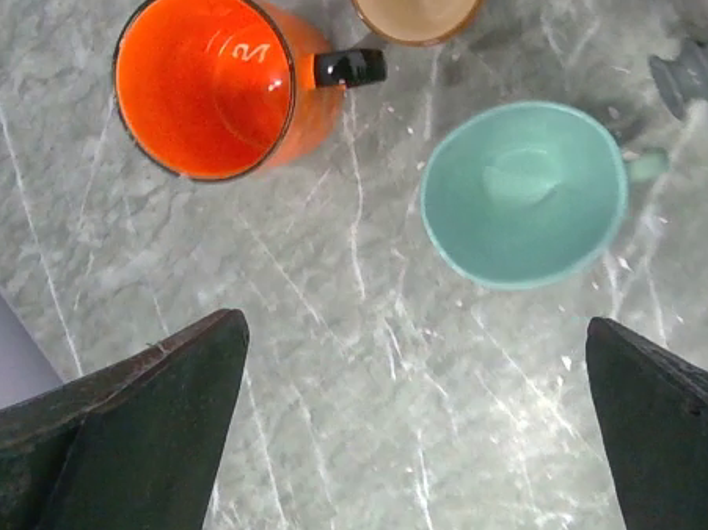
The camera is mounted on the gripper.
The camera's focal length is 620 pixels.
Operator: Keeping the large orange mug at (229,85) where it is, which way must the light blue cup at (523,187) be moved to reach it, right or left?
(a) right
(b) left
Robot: b
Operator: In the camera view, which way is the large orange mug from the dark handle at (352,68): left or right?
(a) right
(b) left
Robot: b
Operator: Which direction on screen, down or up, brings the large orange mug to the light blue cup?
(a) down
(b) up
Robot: a
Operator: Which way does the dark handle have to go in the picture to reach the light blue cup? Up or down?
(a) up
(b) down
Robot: b
